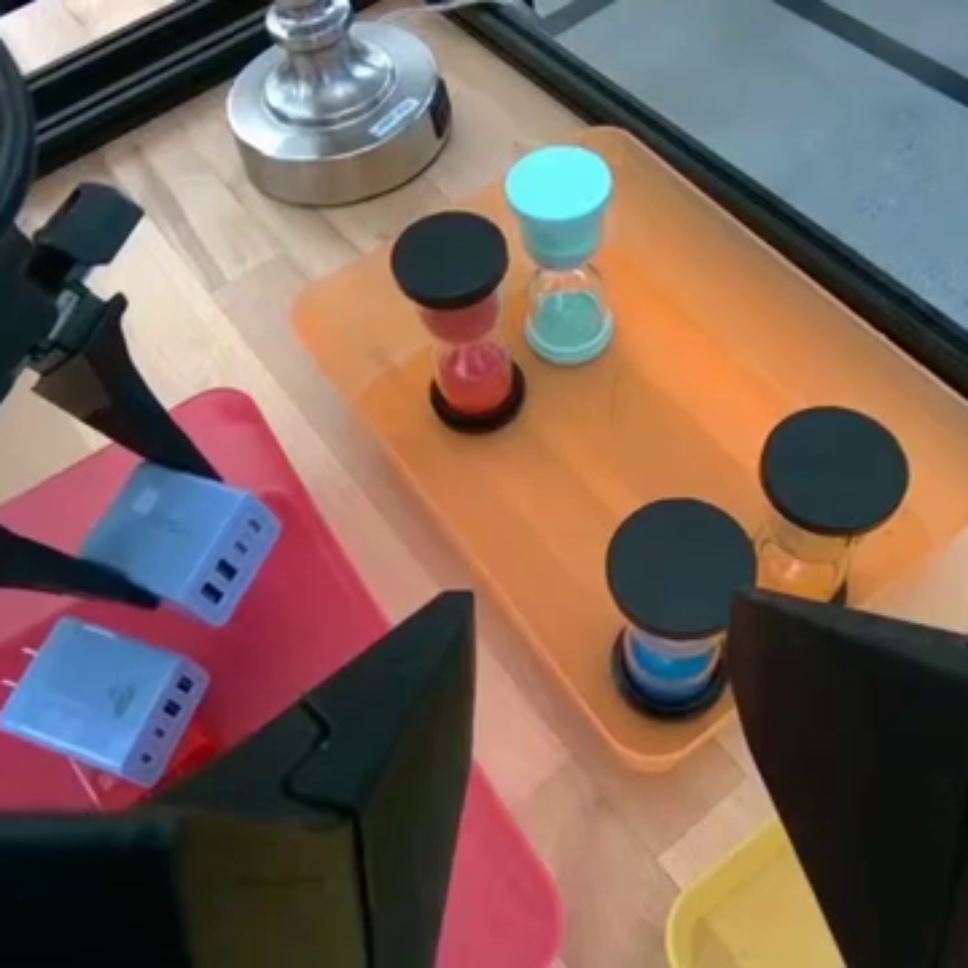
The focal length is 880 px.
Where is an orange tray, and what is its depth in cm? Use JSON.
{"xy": [740, 348], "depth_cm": 43.3}
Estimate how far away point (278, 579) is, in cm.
39.1
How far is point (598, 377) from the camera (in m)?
0.432
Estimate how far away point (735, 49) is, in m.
1.861
